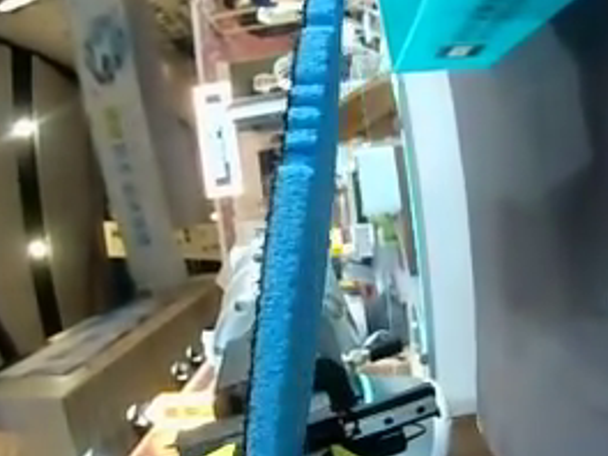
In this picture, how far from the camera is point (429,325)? 1.35 metres
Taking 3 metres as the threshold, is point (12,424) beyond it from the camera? yep
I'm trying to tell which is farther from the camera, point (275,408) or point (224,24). point (224,24)
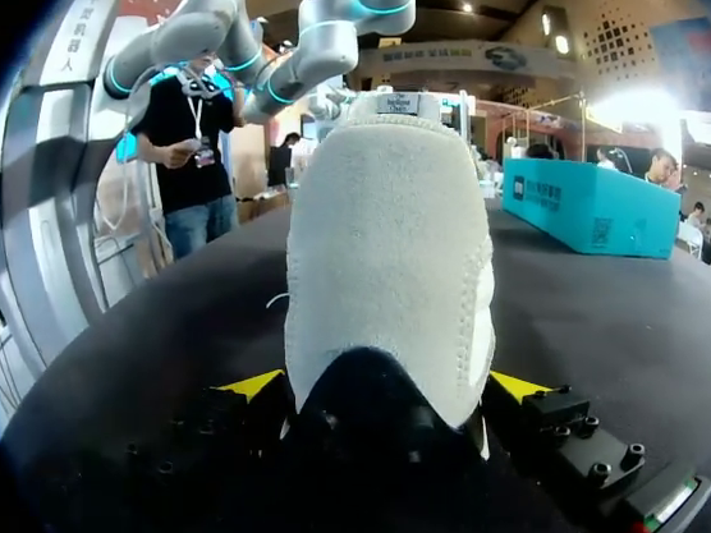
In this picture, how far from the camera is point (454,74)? 4.84 metres
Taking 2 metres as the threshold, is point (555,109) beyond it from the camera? yep
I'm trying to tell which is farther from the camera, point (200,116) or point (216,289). point (200,116)
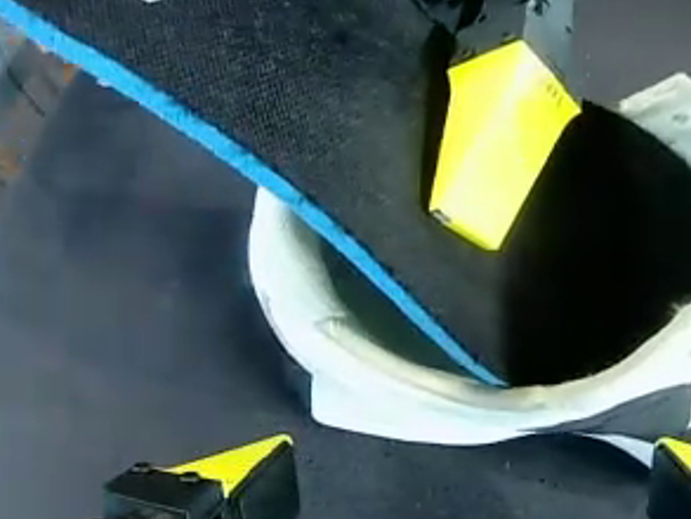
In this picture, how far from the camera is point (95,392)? 0.23 metres
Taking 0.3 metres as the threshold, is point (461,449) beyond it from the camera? nope
